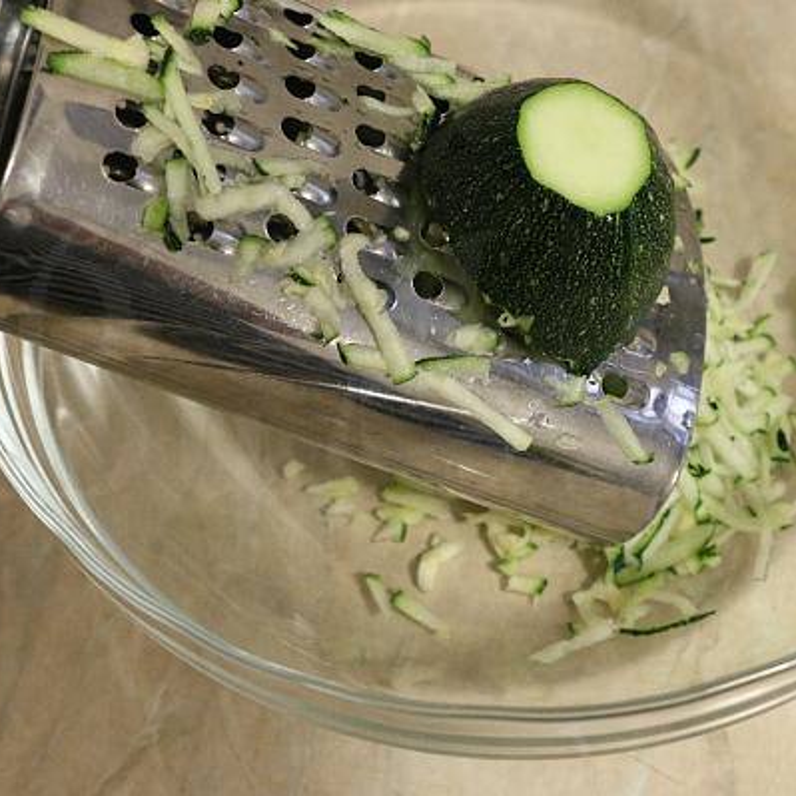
est. length of the white zucchini shred at (x=190, y=126): 30 millimeters
the cut end of zucchini at (x=585, y=146) grasp width: 31 millimeters
required jaw opening for the white zucchini shred at (x=190, y=126): 4 millimeters
